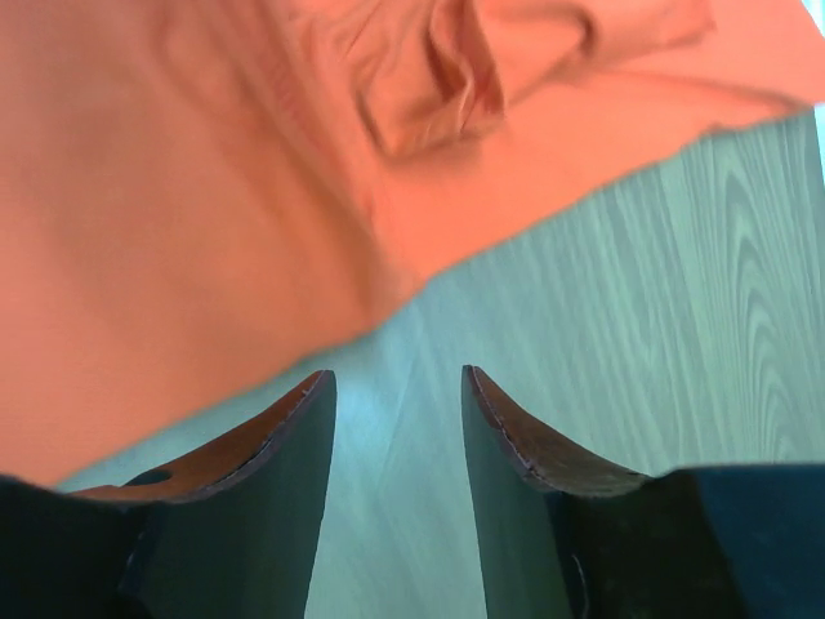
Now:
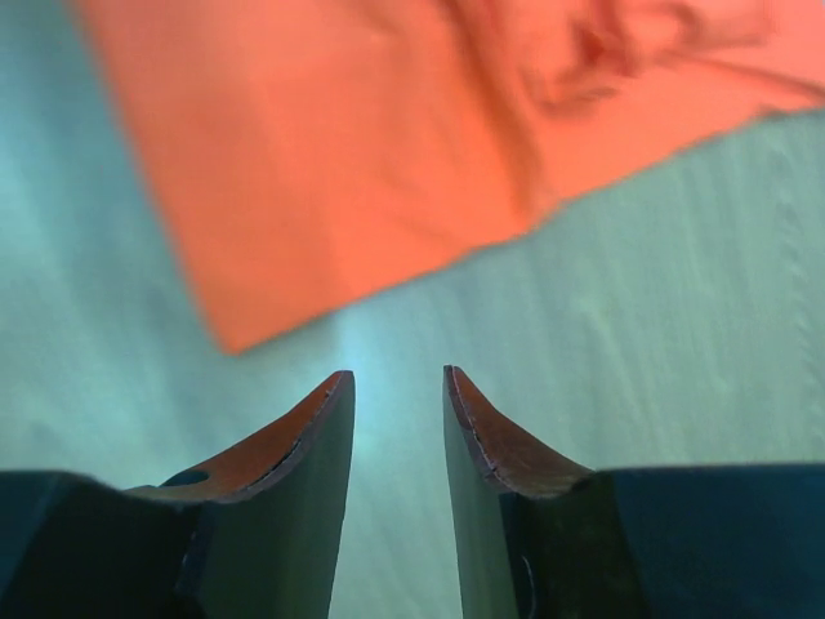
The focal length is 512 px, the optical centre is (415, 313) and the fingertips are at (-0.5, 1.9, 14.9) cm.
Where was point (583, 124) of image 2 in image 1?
[452, 173]
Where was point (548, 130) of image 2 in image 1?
[399, 188]
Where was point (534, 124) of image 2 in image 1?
[377, 182]
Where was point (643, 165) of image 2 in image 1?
[544, 216]
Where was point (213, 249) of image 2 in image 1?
out of view
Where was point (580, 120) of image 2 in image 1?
[447, 167]
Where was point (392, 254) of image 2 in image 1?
[193, 370]
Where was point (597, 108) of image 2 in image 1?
[470, 149]
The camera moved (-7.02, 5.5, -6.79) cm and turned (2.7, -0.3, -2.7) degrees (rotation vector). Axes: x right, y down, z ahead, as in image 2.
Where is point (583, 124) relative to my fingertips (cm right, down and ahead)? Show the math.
In image 1: (452, 173)
Lens distortion: small
Without the rotation = (452, 173) rotated by (-2.7, 0.3, 2.7) degrees = (460, 200)
Shift in x = 460 - 583 = -123 px
Pixels from centre = 460 - 415 = 45 px
Depth = (focal length · move right - pixels from centre · move ahead) / shift = (512 · (-7.02) - 45 · (-6.79)) / (-123) = (-3594.24 - (-305.55)) / (-123) = -3288.69 / (-123) = 26.7 cm
Right of the camera = (x - centre x) · depth / focal length = (583 - 415) · 26.7 / 512 = 8.8 cm
Down from the camera = (y - centre y) · depth / focal length = (124 - 313) · 26.7 / 512 = -9.9 cm
From the fingertips = (right, down, depth) - fingertips = (8.8, -9.9, 26.7) - (-0.5, 1.9, 14.9) = (9.3, -11.8, 11.8) cm
If I closed now, would that point be between the fingertips? no
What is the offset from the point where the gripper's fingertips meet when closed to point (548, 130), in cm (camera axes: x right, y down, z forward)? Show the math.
In image 1: (399, 188)
Lens distortion: small
Without the rotation = (399, 188) rotated by (-2.7, 0.3, 2.7) degrees = (407, 213)
Shift in x = 407 - 548 = -141 px
Pixels from centre = 407 - 415 = -8 px
Depth = (focal length · move right - pixels from centre · move ahead) / shift = (512 · (-7.02) - (-8) · (-6.79)) / (-141) = (-3594.24 - 54.32) / (-141) = -3648.56 / (-141) = 25.9 cm
Right of the camera = (x - centre x) · depth / focal length = (548 - 415) · 25.9 / 512 = 6.7 cm
Down from the camera = (y - centre y) · depth / focal length = (130 - 313) · 25.9 / 512 = -9.3 cm
From the fingertips = (right, down, depth) - fingertips = (6.7, -9.3, 25.9) - (-0.5, 1.9, 14.9) = (7.2, -11.2, 11.0) cm
If I closed now, would that point be between the fingertips? no
